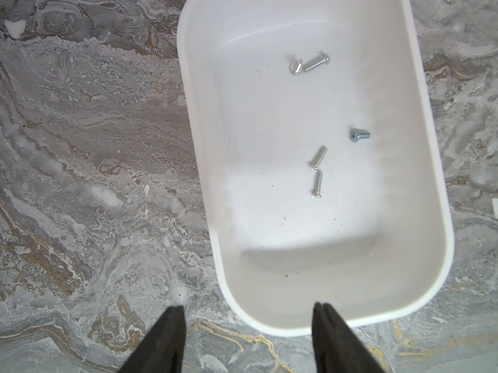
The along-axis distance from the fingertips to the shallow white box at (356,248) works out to 4.3 in.
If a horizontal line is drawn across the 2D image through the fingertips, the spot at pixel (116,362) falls below it.
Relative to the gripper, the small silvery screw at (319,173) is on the right.
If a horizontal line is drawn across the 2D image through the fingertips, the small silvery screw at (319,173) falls above it.
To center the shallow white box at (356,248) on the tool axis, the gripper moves 3.8 in to the right and 2.9 in down.
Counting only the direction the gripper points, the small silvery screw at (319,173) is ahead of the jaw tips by 5.5 in.
